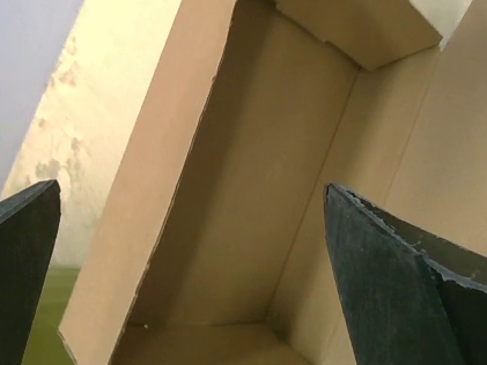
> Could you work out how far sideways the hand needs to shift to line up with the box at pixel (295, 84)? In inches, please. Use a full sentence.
The off-center distance of the box at pixel (295, 84) from the gripper centerline is 2.7 in to the right.
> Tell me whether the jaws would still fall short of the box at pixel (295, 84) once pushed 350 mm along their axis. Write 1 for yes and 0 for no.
0
